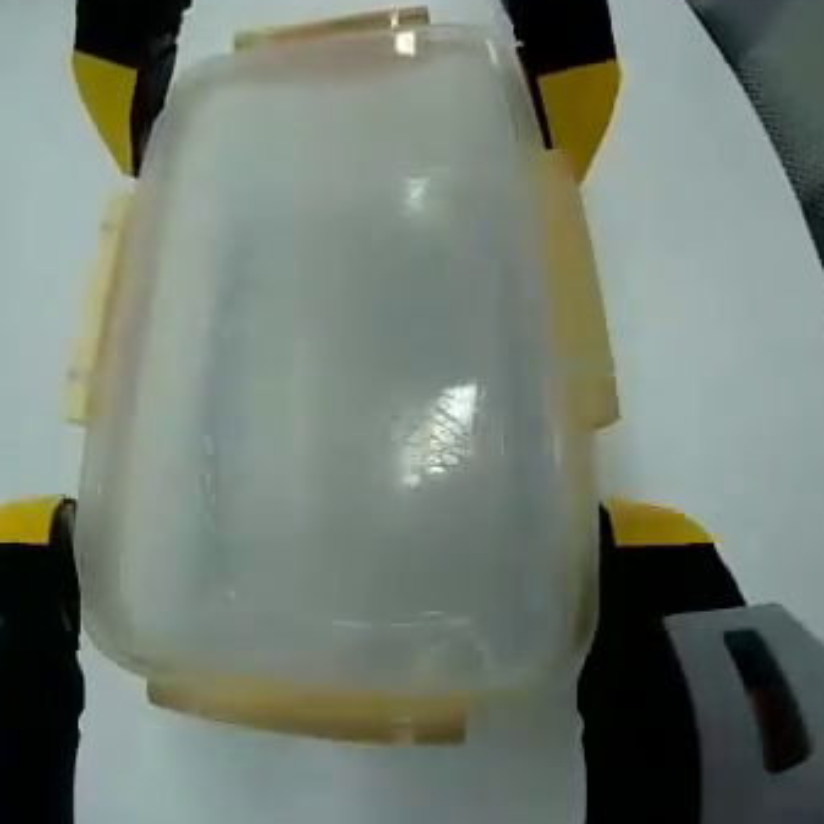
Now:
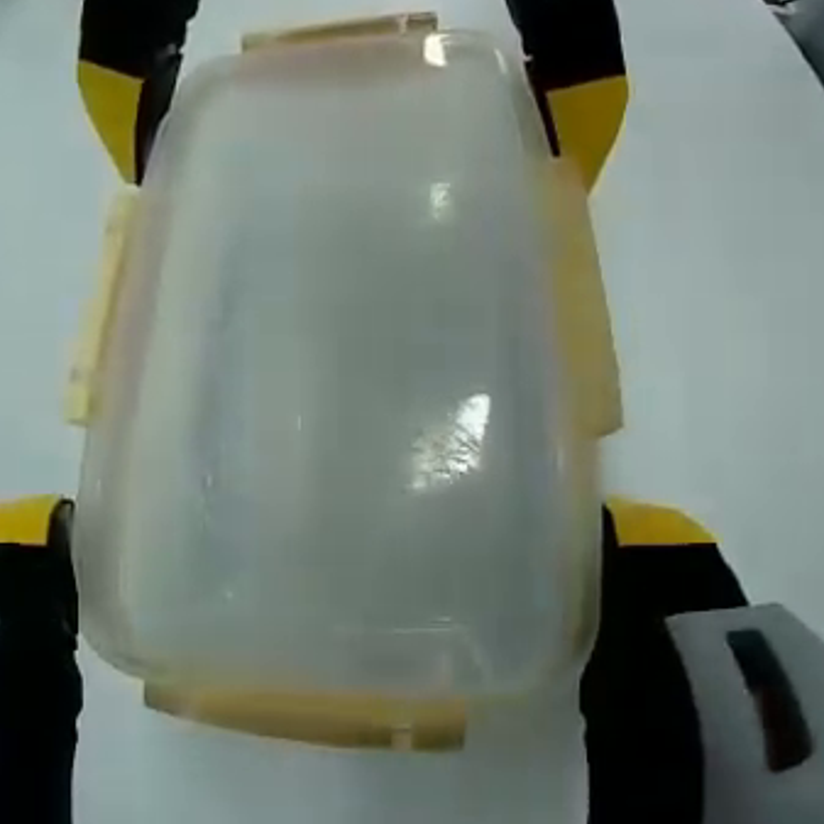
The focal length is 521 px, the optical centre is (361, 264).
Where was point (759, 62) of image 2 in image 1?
[639, 36]
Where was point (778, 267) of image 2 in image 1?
[622, 259]
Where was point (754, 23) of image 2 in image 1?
out of view
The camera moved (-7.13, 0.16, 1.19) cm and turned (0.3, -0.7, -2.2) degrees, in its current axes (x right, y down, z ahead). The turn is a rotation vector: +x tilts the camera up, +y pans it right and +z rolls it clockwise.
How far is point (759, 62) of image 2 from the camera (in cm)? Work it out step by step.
Match in image 1: (639, 36)
Lens distortion: too large to triangulate
Estimated depth ≈ 21.0 cm
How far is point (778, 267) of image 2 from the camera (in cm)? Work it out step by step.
Match in image 1: (622, 259)
Lens distortion: too large to triangulate
Estimated depth ≈ 15.9 cm
